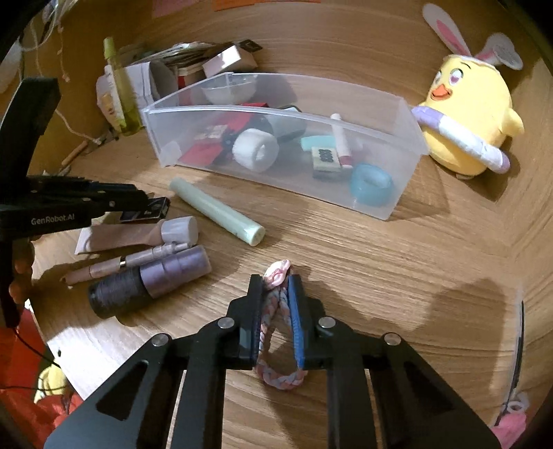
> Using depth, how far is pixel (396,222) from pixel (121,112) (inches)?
18.2 inches or so.
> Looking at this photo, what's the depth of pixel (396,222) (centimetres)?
Around 16.2 centimetres.
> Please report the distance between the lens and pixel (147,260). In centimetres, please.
Depth: 13.2 centimetres.
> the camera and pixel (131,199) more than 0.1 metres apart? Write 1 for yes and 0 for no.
1
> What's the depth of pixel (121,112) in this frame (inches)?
Depth: 11.1 inches.
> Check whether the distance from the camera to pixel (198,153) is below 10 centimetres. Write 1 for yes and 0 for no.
0
